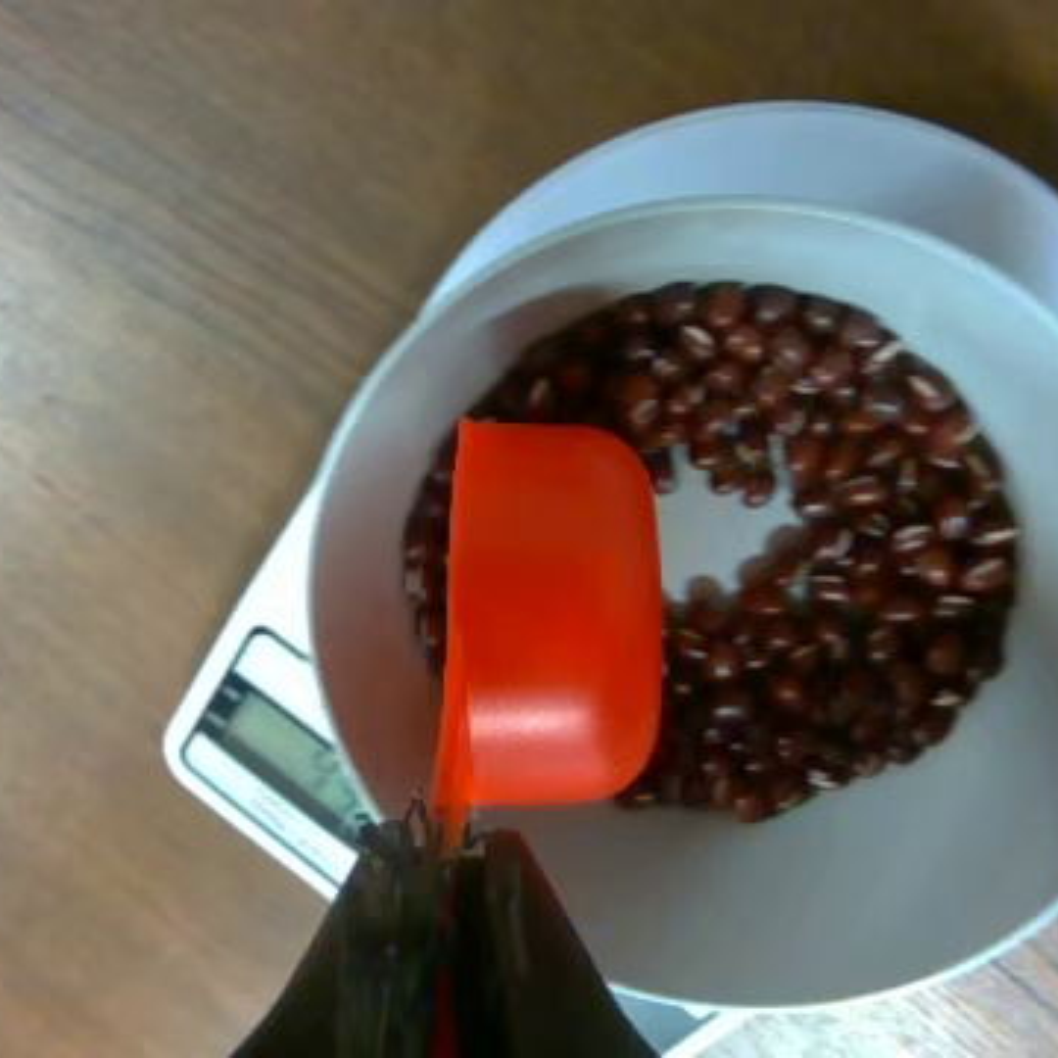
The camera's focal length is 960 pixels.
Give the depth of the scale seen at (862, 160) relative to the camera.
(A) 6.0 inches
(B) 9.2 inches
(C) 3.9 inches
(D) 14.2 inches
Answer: (A) 6.0 inches
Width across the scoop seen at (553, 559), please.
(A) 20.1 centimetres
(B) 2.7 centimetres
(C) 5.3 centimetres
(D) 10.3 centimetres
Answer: (B) 2.7 centimetres
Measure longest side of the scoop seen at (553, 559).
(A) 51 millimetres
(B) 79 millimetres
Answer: (A) 51 millimetres
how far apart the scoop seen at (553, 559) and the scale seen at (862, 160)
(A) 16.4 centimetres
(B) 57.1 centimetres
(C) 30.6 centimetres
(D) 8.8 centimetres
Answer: (D) 8.8 centimetres
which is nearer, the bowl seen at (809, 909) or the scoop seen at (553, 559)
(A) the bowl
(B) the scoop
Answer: (B) the scoop
